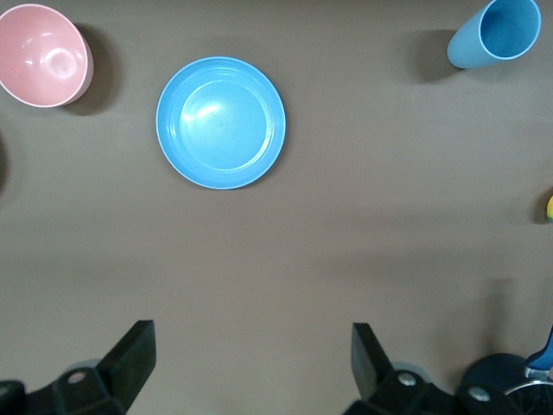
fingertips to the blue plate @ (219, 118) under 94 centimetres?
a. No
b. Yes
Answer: b.
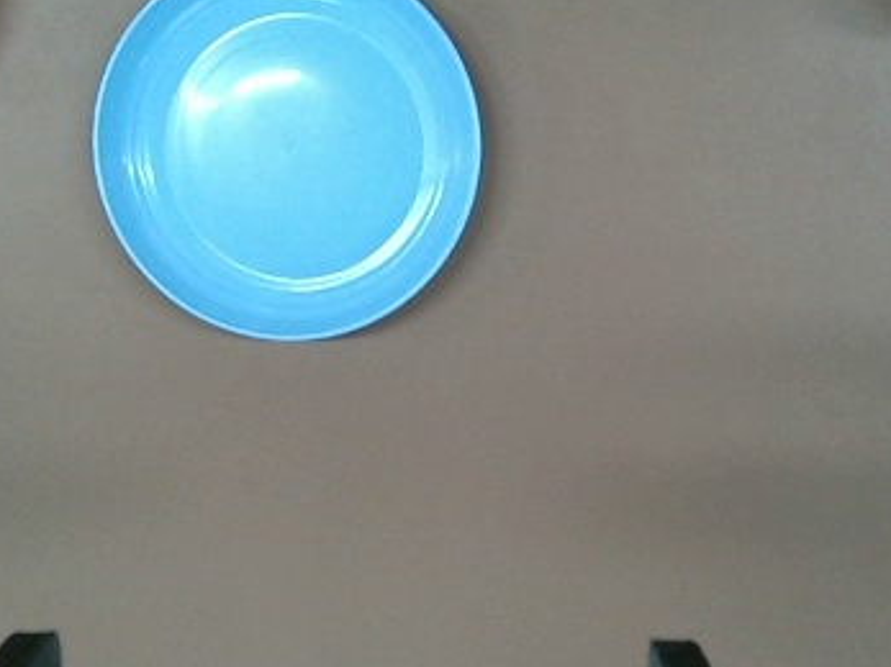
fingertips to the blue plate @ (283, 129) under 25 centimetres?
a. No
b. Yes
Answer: a.
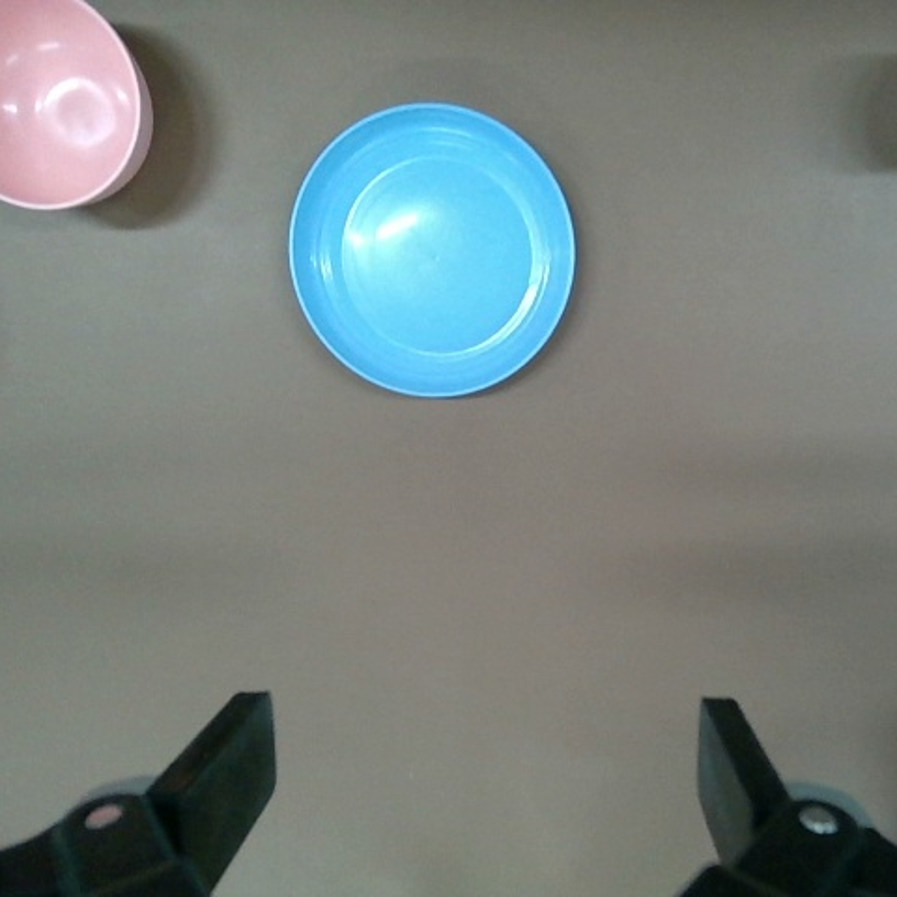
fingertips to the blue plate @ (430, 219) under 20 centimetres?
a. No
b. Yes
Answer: a.
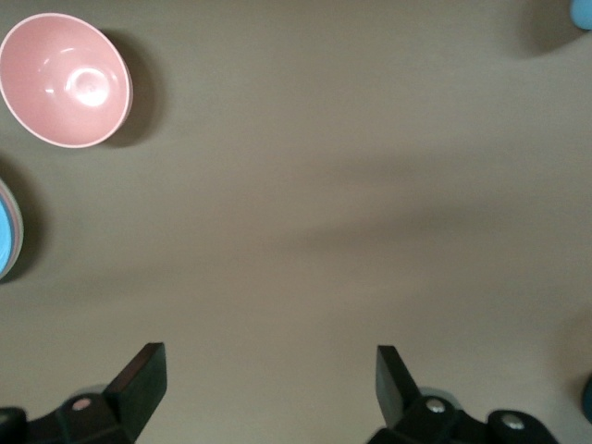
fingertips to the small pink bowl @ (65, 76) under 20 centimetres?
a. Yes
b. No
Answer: b.
